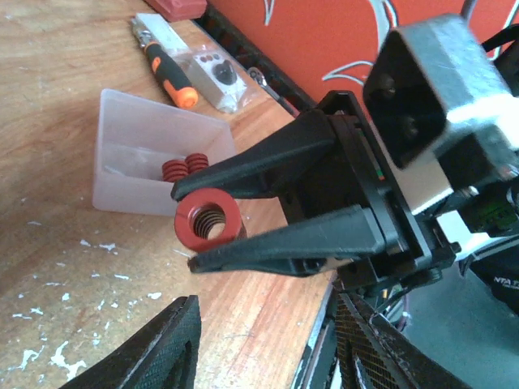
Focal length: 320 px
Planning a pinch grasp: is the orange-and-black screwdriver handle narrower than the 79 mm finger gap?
Yes
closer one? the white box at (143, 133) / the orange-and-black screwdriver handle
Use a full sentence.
Between the white box at (143, 133) and the orange-and-black screwdriver handle, the one closer to the camera is the white box.
